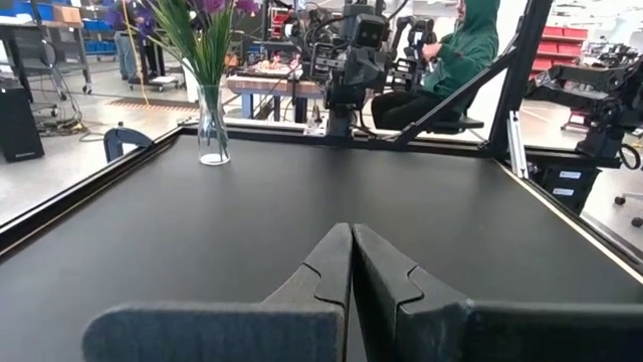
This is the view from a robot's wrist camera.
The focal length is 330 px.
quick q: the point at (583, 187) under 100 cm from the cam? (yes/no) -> yes
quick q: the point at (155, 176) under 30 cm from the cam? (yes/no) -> no
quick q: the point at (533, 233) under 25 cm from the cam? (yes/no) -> no
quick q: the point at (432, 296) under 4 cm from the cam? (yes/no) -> no
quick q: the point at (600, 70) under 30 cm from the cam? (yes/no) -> no
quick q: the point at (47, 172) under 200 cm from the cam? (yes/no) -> no
